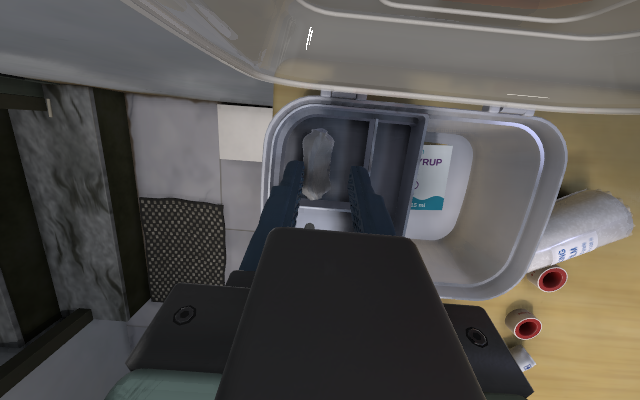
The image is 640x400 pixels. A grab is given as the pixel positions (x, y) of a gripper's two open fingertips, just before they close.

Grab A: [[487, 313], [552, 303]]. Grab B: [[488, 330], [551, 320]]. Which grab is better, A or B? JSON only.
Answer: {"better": "B", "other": "slips"}

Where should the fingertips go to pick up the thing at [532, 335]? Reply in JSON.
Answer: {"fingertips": [[501, 333], [538, 307]]}

